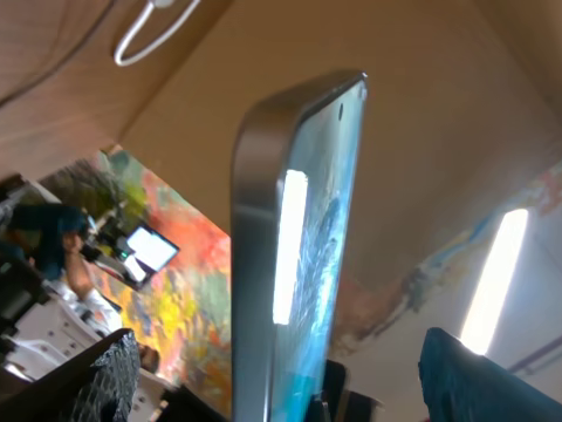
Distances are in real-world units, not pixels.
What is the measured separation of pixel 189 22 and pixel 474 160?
67.2 centimetres

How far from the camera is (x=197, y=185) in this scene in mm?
970

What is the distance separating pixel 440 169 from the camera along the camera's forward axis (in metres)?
0.877

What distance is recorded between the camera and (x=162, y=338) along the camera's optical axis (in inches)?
113.12

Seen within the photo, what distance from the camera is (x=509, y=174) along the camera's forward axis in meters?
0.872

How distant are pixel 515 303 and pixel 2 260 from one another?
2599 millimetres

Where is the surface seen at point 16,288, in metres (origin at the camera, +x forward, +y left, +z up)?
(0.462, 0.324, -0.096)

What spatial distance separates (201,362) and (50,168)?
256.0 cm

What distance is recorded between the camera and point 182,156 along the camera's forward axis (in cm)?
94.2

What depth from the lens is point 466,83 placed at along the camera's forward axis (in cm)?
79.7

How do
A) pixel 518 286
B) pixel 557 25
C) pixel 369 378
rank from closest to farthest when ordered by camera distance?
pixel 557 25 < pixel 518 286 < pixel 369 378

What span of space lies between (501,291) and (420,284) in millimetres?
602

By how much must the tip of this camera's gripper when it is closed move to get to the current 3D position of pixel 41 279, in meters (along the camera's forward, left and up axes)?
(0.382, 0.302, -0.053)

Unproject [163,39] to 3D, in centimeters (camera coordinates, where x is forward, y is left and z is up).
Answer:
(61.1, 19.0, 27.7)

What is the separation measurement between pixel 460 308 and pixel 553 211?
881 millimetres

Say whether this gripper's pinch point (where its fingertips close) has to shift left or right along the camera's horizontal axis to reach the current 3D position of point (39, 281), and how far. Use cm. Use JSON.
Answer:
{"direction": "left", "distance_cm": 30.3}

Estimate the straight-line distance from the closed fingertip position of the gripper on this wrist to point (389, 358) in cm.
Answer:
303.9

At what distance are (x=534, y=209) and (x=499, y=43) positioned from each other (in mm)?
1826

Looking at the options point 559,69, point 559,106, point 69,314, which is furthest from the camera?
point 559,106

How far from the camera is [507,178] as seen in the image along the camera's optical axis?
877 millimetres

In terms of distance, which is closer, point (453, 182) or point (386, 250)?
point (453, 182)

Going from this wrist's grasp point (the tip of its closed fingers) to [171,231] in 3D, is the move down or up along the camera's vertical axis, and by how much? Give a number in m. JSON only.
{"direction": "down", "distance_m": 0.104}

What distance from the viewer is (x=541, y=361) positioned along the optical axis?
2.340m

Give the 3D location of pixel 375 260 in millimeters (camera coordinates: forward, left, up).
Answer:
(987, -245, -130)

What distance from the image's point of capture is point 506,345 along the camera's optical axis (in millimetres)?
2348

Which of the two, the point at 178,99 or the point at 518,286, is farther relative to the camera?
the point at 518,286
